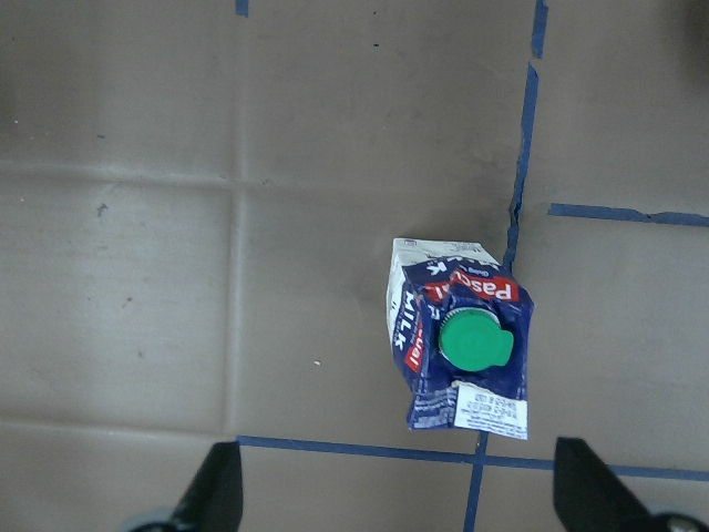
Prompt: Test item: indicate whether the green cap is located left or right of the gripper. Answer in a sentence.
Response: I'd say right.

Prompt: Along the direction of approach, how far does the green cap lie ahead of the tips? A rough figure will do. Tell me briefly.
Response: About 10 cm, forward only.

